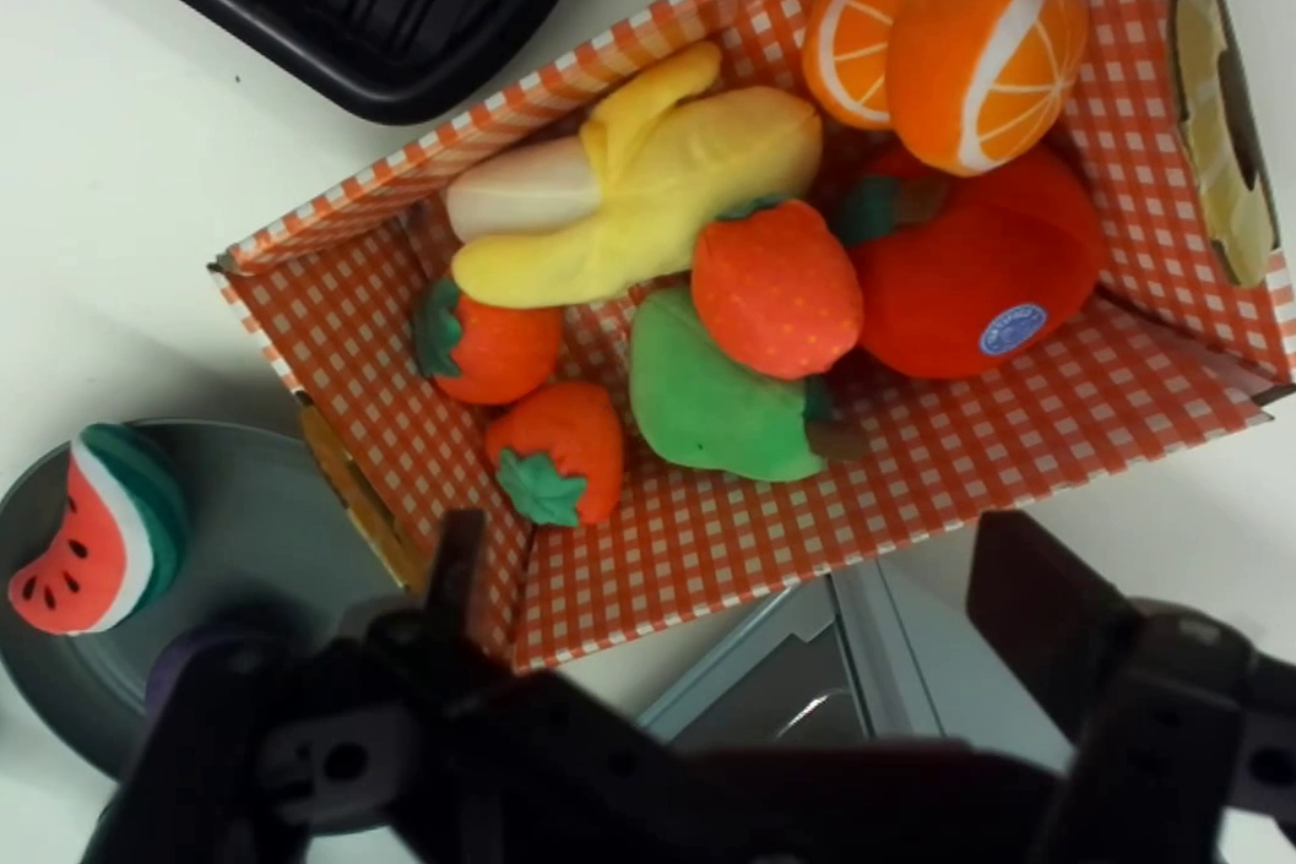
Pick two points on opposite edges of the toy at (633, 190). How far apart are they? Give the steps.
Actual size ≈ 12.0 cm
Edges: (472, 296), (784, 92)
Apparent size = √((784 − 472)² + (296 − 92)²) = 373 px
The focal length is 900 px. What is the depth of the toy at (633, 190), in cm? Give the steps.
Distance from the camera = focal length × actual size ÷ apparent size = 900 × 12.0 ÷ 373 = 29.0 cm
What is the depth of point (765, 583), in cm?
29.9
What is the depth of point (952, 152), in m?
0.245
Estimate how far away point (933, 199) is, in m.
0.270
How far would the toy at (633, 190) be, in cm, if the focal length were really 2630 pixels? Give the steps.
Distance from the camera = focal length × actual size ÷ apparent size = 2630 × 12.0 ÷ 373 = 84.6 cm
